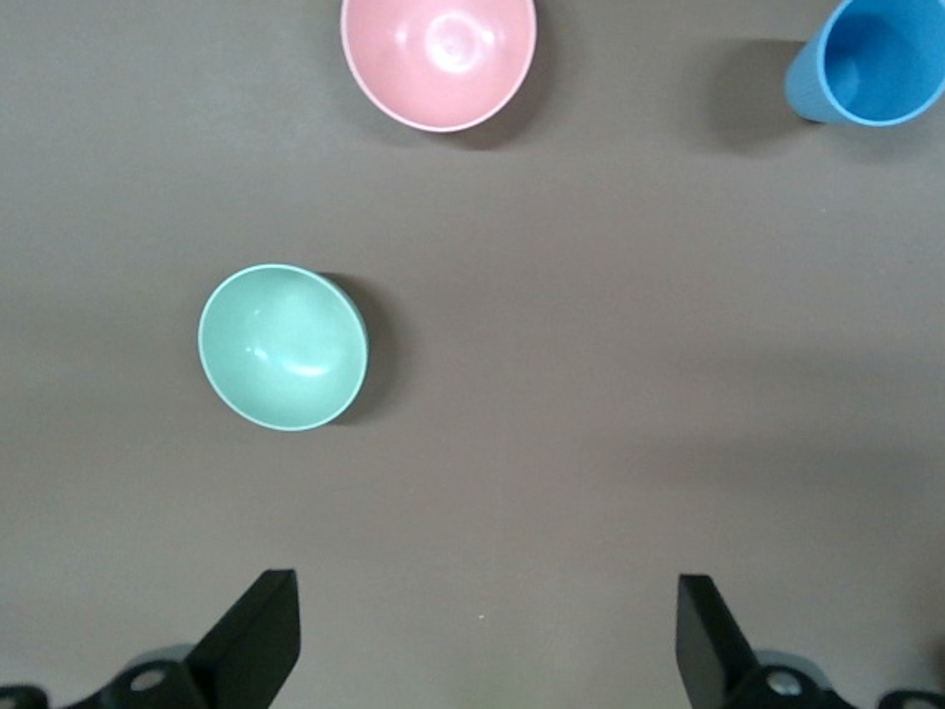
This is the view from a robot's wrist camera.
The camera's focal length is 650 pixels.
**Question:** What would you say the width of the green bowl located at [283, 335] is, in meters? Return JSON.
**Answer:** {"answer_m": 0.130}

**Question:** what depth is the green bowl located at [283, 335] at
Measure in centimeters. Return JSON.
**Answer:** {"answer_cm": 55.1}

